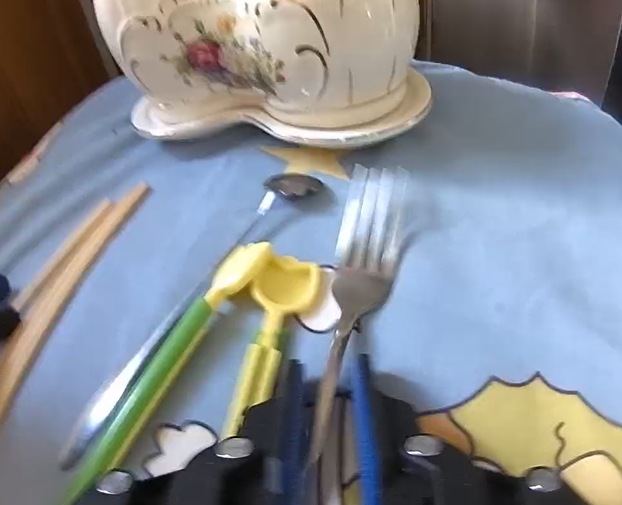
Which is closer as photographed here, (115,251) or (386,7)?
(386,7)

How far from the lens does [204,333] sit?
0.473 ft

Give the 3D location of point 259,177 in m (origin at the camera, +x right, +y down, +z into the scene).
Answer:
(-0.026, -0.038, 0.199)

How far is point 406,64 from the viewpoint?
172mm

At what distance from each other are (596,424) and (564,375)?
0.87 inches

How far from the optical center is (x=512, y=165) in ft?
0.597

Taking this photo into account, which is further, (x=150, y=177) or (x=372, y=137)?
(x=150, y=177)

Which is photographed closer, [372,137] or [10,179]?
[372,137]

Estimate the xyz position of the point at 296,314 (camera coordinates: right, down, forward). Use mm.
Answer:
(-5, 23, 145)

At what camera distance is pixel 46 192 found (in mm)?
225

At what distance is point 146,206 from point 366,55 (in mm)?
134

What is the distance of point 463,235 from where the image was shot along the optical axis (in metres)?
0.158

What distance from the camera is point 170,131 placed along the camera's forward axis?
8.22 inches

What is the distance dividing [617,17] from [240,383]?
447mm

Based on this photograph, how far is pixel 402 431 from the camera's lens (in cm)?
8.6

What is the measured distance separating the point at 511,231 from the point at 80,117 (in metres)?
0.328

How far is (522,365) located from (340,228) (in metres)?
0.093

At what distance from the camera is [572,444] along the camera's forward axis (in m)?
0.096

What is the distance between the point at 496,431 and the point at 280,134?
0.516 ft

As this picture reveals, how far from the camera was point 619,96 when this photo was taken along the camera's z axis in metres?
0.313

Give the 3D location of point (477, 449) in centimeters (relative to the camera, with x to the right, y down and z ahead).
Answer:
(5.1, 6.0, 10.3)

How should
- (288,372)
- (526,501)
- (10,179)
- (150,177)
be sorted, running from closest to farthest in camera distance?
(526,501) < (288,372) < (150,177) < (10,179)

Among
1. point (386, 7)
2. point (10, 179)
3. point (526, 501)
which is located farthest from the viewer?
point (10, 179)
